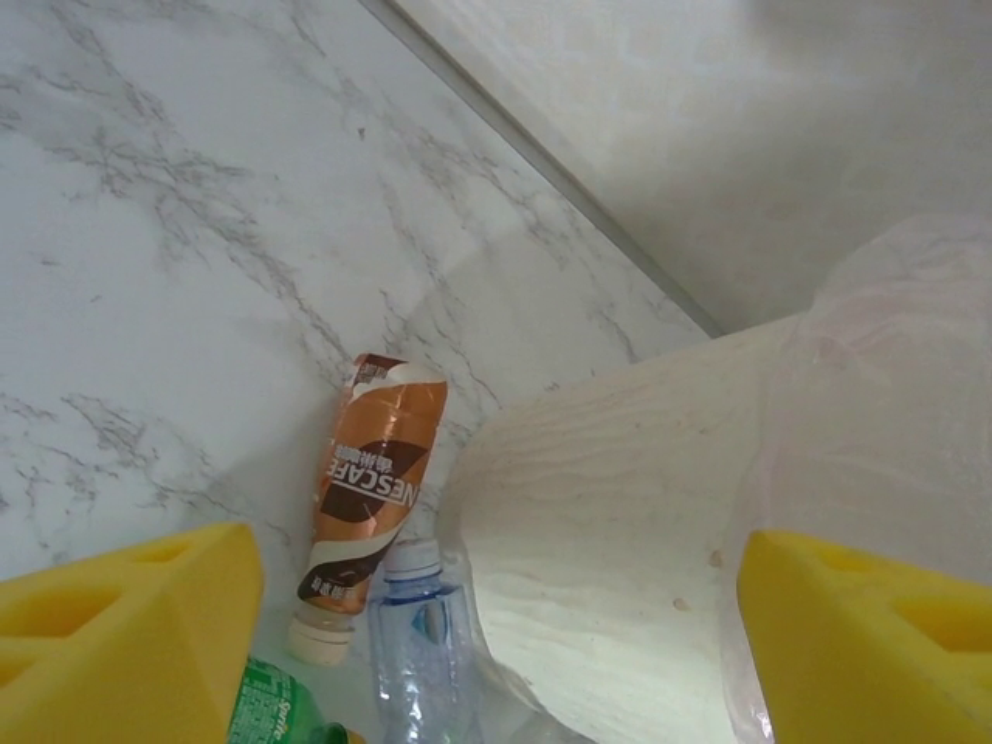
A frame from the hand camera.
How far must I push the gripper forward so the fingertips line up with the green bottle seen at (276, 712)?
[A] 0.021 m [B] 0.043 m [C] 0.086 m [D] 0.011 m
C
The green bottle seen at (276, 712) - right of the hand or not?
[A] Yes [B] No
B
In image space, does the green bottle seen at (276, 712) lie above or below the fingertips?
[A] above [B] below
B
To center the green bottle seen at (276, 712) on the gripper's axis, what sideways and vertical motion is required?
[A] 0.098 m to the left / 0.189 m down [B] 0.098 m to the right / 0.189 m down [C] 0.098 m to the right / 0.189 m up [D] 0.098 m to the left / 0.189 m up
A
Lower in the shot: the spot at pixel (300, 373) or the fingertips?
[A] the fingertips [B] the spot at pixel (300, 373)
A
